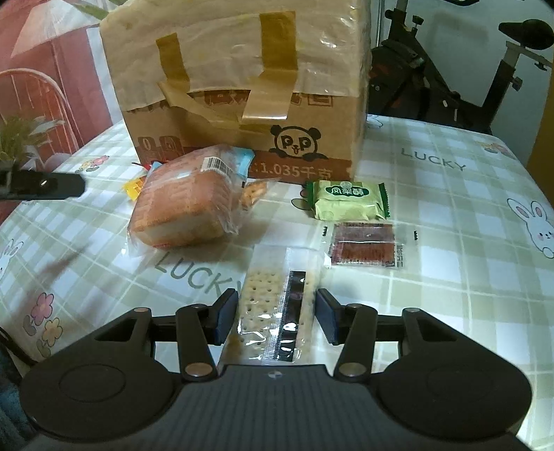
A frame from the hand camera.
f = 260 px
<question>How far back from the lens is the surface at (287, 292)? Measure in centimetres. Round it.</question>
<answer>Roughly 13 centimetres.</answer>
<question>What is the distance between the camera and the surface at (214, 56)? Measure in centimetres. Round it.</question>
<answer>Roughly 19 centimetres.</answer>
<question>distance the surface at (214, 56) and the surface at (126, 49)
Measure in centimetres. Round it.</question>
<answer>Roughly 12 centimetres.</answer>
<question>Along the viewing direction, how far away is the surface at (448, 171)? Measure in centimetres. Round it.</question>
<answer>Roughly 27 centimetres.</answer>
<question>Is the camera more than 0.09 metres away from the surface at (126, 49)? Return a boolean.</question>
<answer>True</answer>
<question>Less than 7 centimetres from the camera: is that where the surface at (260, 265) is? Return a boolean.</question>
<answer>False</answer>
